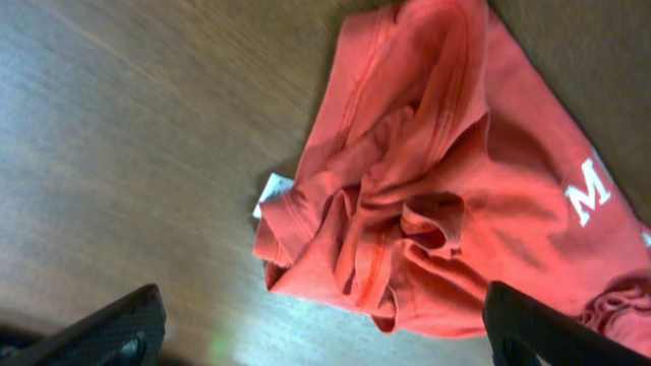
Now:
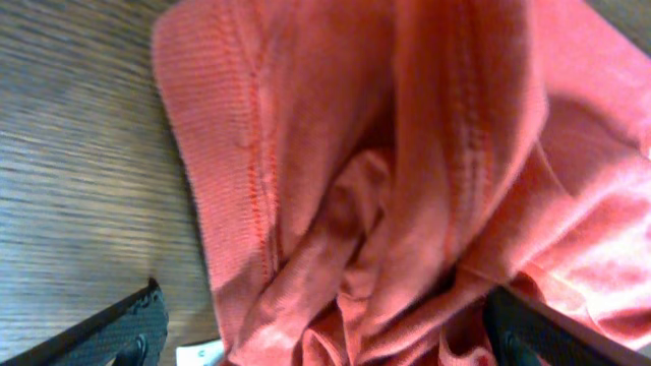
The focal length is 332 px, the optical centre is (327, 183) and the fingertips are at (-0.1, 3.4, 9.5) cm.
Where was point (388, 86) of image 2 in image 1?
[426, 81]
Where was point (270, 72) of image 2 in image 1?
[381, 54]
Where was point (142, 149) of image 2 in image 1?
[312, 66]
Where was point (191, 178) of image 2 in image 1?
[328, 86]
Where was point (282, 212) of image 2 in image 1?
[354, 122]
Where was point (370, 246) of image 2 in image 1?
[389, 153]
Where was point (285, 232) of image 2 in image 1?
[351, 132]
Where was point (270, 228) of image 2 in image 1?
[345, 127]
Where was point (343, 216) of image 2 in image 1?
[382, 135]
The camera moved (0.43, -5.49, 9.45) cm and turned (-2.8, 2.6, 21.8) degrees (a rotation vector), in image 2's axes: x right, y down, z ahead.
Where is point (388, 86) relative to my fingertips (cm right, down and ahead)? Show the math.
Match in image 1: (426, 81)
Lens distortion: small
Corrected for the turn = (426, 81) rotated by (2.8, -2.6, -21.8) degrees = (364, 37)
Shift in y = 37 - 86 = -49 px
Pixels from centre = 37 - 183 = -146 px
Depth = (focal length * move down - pixels from centre * move ahead) / shift = (332 * (-5.49) - (-146) * 9.45) / (-49) = (-1822.68 - (-1379.7)) / (-49) = -442.98 / (-49) = 9.0 cm
Right of the camera = (x - centre x) * depth / focal length = (388 - 327) * 9.0 / 332 = 1.7 cm
Down from the camera = (y - centre y) * depth / focal length = (86 - 183) * 9.0 / 332 = -2.6 cm
Offset = (right, down, depth) - fingertips = (1.7, -2.6, 9.0) - (-0.1, 3.4, 9.5) = (1.8, -6.0, -0.5) cm
Is that point where the fingertips would close? no
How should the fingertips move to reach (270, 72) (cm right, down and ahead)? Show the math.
Match in image 1: (381, 54)
Lens distortion: small
Corrected for the turn = (381, 54) rotated by (2.8, -2.6, -21.8) degrees = (311, 27)
Shift in y = 27 - 72 = -45 px
Pixels from centre = 27 - 183 = -156 px
Depth = (focal length * move down - pixels from centre * move ahead) / shift = (332 * (-5.49) - (-156) * 9.45) / (-45) = (-1822.68 - (-1474.2)) / (-45) = -348.48 / (-45) = 7.7 cm
Right of the camera = (x - centre x) * depth / focal length = (270 - 327) * 7.7 / 332 = -1.3 cm
Down from the camera = (y - centre y) * depth / focal length = (72 - 183) * 7.7 / 332 = -2.6 cm
Offset = (right, down, depth) - fingertips = (-1.3, -2.6, 7.7) - (-0.1, 3.4, 9.5) = (-1.2, -6.0, -1.8) cm
Is that point where the fingertips would close? no
